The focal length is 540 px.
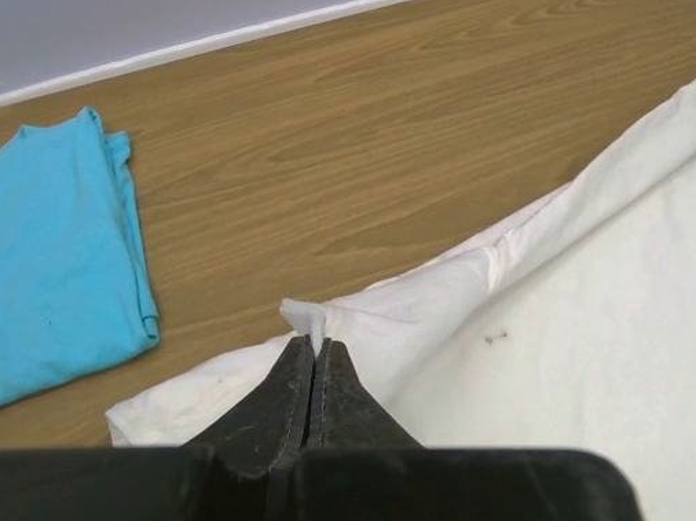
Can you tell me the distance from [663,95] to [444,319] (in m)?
0.309

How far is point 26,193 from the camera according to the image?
38.5cm

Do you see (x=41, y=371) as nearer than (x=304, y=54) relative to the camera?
Yes

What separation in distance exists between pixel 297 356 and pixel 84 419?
0.251 meters

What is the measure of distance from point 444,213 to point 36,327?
279 mm

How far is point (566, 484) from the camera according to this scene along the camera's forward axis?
3.2cm

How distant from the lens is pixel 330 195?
0.398 m

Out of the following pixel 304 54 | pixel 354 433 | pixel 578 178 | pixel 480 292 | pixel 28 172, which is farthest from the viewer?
pixel 304 54

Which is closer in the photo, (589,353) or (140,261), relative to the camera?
(589,353)

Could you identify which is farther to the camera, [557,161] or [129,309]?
[557,161]

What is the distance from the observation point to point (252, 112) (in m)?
0.443

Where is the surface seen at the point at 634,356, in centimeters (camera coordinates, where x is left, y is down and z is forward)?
(-17.6, 5.9, 32.8)

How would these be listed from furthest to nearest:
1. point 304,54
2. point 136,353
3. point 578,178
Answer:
point 304,54 > point 578,178 > point 136,353

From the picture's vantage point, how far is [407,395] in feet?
1.020

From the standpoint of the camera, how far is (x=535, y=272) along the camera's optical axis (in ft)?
1.159

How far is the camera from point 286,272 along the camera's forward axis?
0.365 meters

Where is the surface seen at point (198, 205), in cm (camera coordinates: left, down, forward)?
(10.9, -4.0, 39.5)

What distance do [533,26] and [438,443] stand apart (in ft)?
1.261

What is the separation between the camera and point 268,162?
415mm

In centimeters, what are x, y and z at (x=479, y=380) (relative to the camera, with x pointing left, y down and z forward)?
(-7.9, 7.2, 32.0)

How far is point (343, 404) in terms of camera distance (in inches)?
3.70

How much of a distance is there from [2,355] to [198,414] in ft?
0.464

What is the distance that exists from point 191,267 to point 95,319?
70 millimetres
